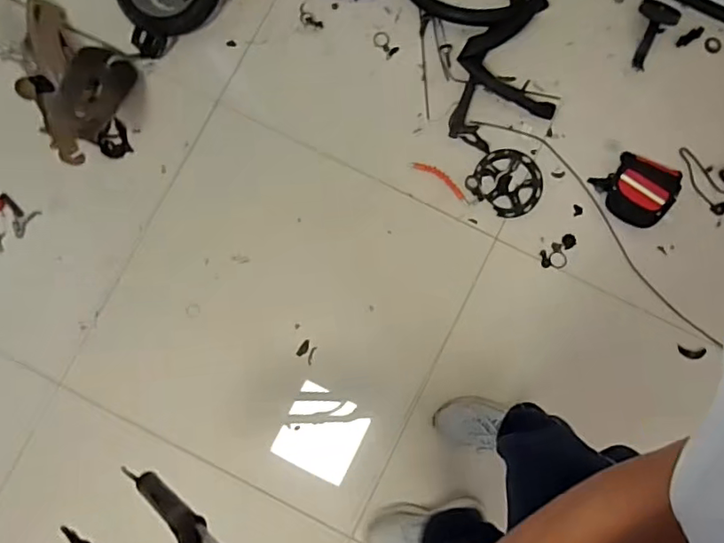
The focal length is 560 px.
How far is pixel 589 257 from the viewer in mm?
1352

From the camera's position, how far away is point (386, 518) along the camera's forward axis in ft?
4.222

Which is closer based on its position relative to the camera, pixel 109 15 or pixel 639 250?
pixel 639 250

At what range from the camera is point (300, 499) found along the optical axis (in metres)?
1.335

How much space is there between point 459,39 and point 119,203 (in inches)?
37.88

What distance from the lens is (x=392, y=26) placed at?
4.740 ft

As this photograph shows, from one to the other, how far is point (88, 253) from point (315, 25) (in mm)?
825

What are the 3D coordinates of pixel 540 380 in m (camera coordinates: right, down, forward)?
(0.421, 0.253, 1.273)

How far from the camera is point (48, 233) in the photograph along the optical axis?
1.515m

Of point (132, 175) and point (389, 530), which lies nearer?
point (389, 530)

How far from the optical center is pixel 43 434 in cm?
147.7

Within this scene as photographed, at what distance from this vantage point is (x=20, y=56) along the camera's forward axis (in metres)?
1.368

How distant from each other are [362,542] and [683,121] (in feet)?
4.235

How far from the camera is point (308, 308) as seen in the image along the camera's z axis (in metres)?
1.409

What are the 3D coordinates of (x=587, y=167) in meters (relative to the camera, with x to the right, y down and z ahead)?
(0.583, -0.268, 1.373)

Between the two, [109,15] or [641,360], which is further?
[109,15]

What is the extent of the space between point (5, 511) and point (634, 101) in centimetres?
186.0

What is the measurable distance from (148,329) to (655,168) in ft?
4.363

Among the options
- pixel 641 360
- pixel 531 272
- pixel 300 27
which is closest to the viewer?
pixel 641 360

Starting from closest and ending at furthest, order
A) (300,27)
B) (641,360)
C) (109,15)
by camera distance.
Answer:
(641,360)
(300,27)
(109,15)

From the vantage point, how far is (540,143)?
1390 millimetres

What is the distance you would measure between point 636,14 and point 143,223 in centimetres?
137.4

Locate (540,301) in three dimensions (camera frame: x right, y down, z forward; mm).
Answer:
(431, 70, 1299)
